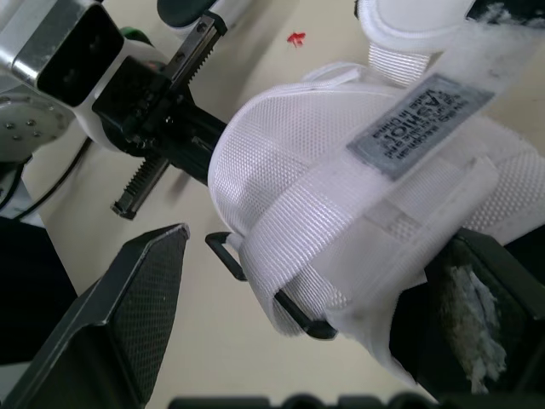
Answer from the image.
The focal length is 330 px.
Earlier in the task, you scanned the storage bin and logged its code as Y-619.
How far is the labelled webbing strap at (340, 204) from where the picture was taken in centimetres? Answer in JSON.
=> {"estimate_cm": 8.0}
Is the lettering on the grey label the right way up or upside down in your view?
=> Upside down
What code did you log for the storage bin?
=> Y-619
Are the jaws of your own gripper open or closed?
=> Your gripper is open.
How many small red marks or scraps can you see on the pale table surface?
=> There is one.
